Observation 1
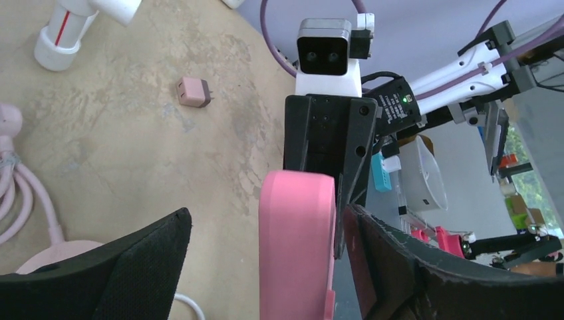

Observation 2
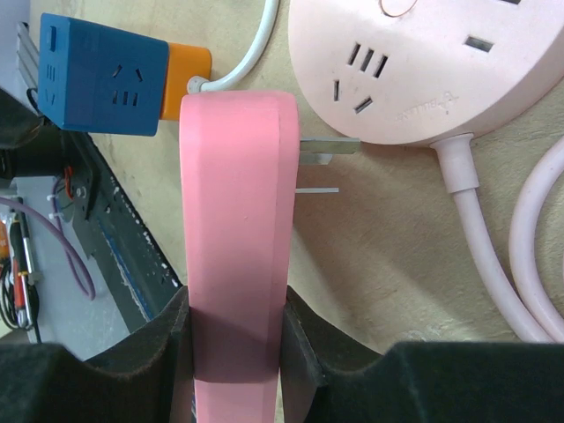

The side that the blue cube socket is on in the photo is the left.
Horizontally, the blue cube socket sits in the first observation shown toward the right.
